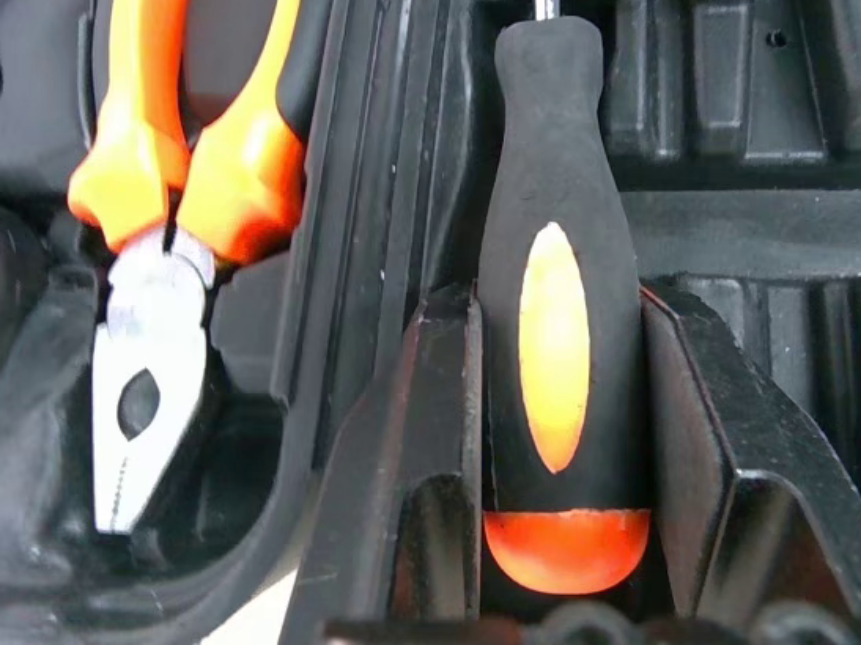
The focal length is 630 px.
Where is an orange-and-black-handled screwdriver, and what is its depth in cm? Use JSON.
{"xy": [551, 331], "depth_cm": 7.7}
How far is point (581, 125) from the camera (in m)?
0.089
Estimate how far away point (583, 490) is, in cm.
7.5
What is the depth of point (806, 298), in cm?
10.3
